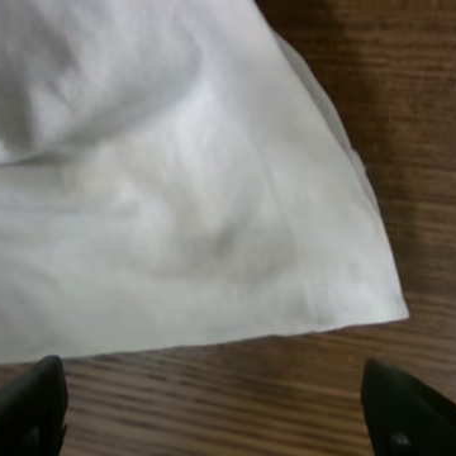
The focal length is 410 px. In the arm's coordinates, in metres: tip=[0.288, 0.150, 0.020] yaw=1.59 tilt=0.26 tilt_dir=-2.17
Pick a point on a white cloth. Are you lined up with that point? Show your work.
White cloth: at (98, 194)
Spot straight below the gripper: (245, 313)
Offset right in the image ≈ -0.045 m
Offset up in the image ≈ 0.035 m
Image right, in the arm's axes = (cos(yaw), sin(yaw)) = (cos(1.59), sin(1.59)) = (-0.019, 1.000)
Image up, in the arm's axes = (-sin(yaw), cos(yaw)) = (-1.000, -0.019)
Move = offset right · image right + offset up · image up = -0.045 · (-0.019, 1.000) + 0.035 · (-1.000, -0.019) = (-0.034, -0.046) m
Target = tip + move = (0.288, 0.150) + (-0.034, -0.046) = (0.254, 0.104) m
Length of the move = √((-0.034)² + (-0.046)²) = 0.057 m
Lined up (within 0.02 m)? 0.057 ≥ 0.02, so no
